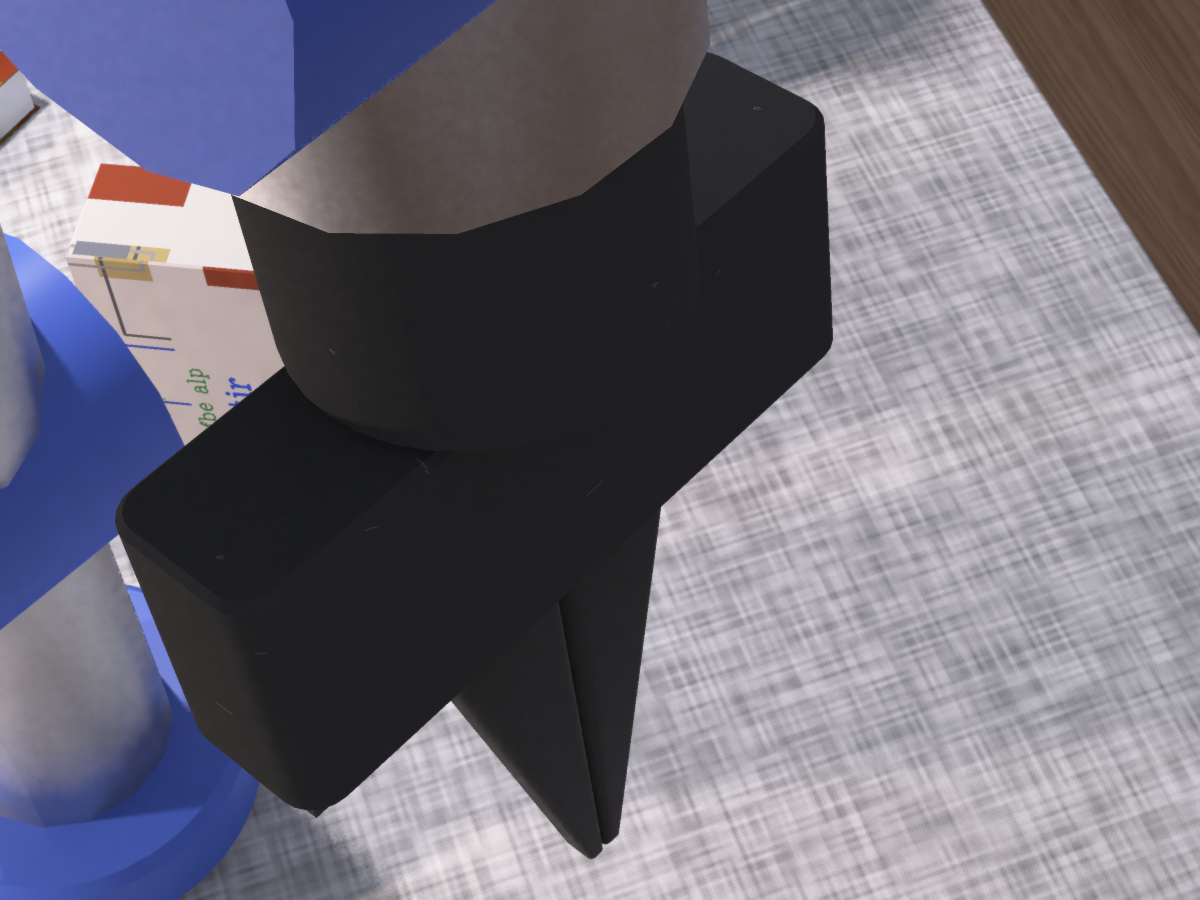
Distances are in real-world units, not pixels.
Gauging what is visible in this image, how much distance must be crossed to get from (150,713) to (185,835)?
4.4cm

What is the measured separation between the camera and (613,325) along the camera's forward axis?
1.123 feet

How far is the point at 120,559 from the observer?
0.94m

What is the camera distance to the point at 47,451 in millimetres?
689

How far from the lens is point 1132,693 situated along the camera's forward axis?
881 millimetres

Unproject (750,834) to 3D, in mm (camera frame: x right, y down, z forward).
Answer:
(54, 138, 855)

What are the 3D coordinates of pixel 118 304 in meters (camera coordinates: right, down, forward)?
(-0.167, -0.051, 0.829)

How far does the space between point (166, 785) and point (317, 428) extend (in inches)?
19.85

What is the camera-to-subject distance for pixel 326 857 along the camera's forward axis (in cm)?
85.8

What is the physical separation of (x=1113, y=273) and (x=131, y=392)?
0.47 meters

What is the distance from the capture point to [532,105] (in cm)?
30.0

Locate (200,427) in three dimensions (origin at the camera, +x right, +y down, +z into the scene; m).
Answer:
(-0.148, -0.008, 0.882)

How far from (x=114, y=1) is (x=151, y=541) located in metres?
0.10

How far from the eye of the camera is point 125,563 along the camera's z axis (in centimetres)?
93.7

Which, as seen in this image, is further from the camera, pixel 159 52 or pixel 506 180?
pixel 506 180

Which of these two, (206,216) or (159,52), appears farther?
(206,216)

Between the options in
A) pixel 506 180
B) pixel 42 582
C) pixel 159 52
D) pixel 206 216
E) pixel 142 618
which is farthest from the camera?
pixel 142 618

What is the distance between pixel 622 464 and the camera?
0.40 metres

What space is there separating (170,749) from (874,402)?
31.5 cm

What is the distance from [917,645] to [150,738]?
28.5 cm

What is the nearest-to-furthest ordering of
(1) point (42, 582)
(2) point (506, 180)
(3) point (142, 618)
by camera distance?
1. (2) point (506, 180)
2. (1) point (42, 582)
3. (3) point (142, 618)

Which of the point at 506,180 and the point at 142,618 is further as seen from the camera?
the point at 142,618

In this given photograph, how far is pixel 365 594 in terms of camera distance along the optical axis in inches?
14.08
